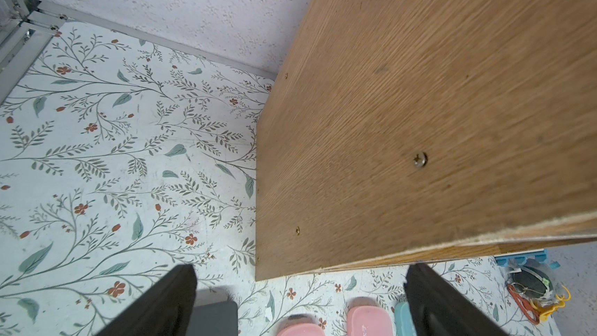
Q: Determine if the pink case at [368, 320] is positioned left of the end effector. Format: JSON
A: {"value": false}
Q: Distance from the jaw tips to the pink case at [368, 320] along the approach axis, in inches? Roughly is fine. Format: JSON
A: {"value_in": 6}
